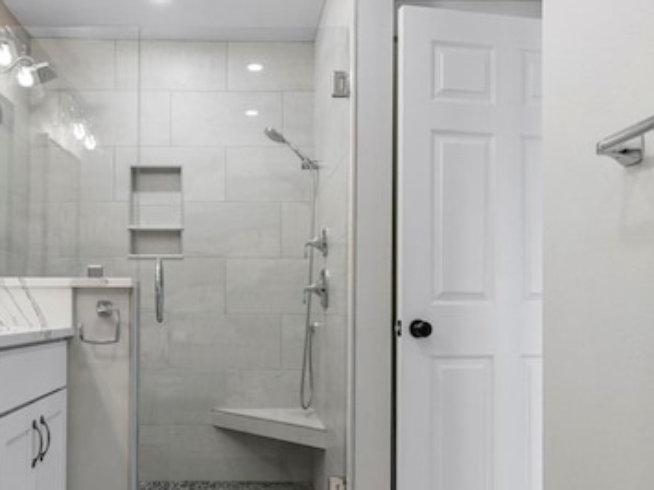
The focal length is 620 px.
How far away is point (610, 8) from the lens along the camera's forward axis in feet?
3.96

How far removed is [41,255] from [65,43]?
90cm

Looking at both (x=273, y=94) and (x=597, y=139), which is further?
(x=273, y=94)

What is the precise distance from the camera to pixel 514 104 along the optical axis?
2437 millimetres

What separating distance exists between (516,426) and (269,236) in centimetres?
129

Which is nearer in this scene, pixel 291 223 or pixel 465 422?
pixel 465 422

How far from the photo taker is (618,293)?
3.75ft

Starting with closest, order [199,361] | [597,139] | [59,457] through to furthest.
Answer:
[597,139], [59,457], [199,361]

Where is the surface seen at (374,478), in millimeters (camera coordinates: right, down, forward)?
(166, 834, 2200)

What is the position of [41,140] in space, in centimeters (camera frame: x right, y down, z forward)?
(-118, -43, 244)

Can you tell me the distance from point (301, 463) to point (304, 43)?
1.89 meters

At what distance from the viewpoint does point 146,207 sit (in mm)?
2589

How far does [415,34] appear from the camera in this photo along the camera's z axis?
2.35 meters

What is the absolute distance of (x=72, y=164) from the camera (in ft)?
8.03

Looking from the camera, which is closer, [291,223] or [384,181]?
[384,181]

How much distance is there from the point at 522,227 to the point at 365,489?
3.62ft

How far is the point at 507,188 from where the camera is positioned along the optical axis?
2.40 m

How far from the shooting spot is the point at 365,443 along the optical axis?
2210 millimetres

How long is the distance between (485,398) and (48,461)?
153cm

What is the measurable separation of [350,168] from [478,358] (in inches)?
32.6

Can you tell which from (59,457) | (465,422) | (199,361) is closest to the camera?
(59,457)

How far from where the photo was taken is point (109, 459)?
205 cm

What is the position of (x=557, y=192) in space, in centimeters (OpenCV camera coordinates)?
(46, -10, 136)
